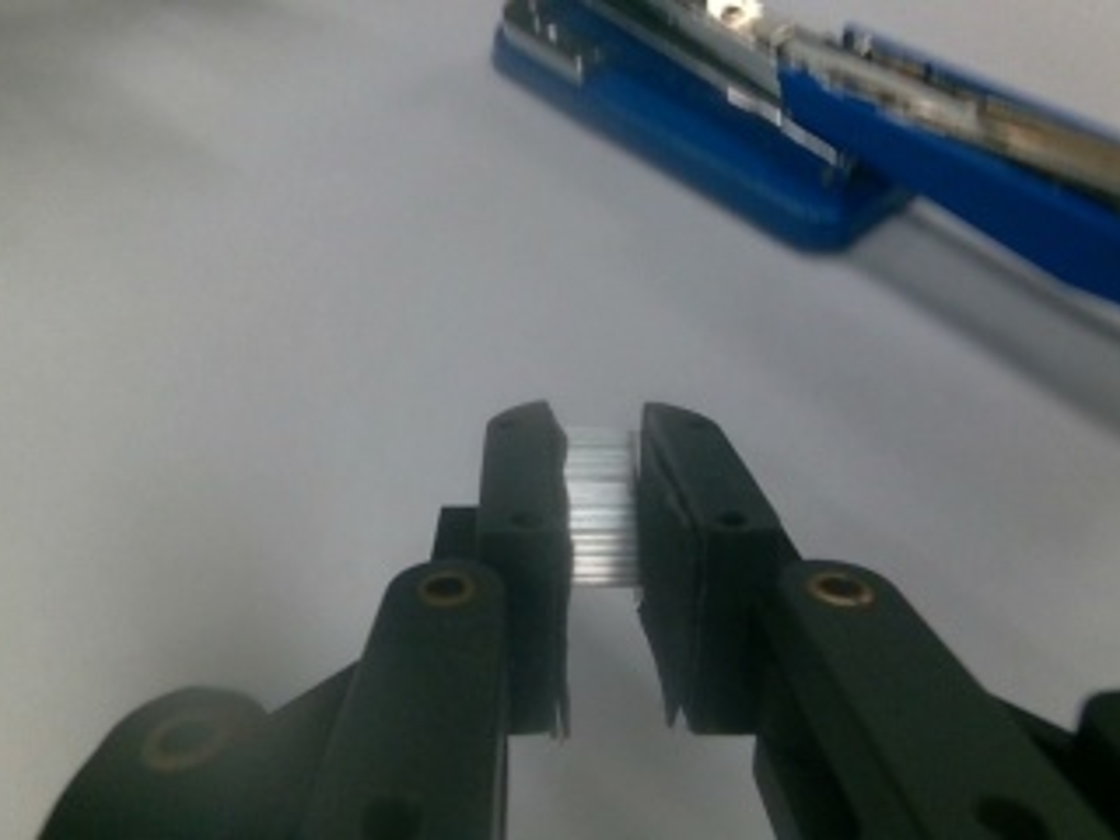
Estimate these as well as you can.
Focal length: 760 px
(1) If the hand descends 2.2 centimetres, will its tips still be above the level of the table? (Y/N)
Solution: Y
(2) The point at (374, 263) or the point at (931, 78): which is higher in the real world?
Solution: the point at (931, 78)
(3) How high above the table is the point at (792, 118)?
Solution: about 2.1 centimetres
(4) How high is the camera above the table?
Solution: about 13.3 centimetres
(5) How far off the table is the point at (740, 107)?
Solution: about 1.8 centimetres
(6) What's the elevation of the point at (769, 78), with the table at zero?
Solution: about 2.7 centimetres
